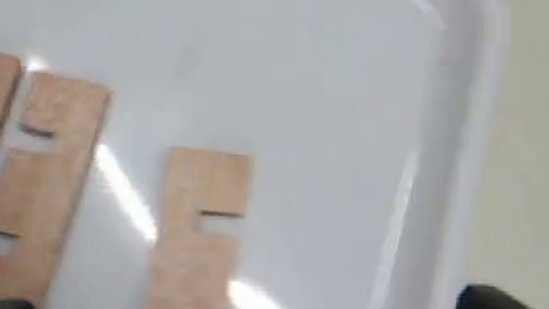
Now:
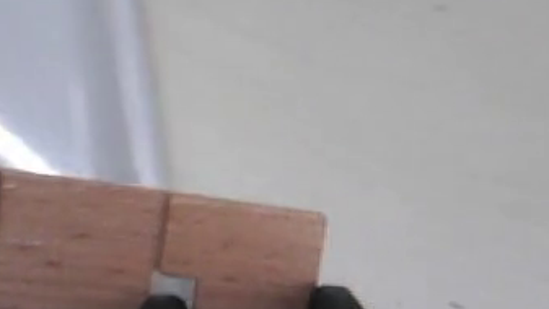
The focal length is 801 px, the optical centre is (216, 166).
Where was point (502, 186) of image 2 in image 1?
out of view
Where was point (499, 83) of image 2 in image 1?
out of view
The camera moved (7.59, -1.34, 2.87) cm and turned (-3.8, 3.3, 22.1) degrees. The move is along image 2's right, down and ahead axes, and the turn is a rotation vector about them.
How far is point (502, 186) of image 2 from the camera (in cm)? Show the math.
Same point in image 1: out of view, so can't triangulate
Depth ≈ 21.4 cm
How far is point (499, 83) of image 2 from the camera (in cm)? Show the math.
Same point in image 1: out of view, so can't triangulate
Depth ≈ 21.9 cm
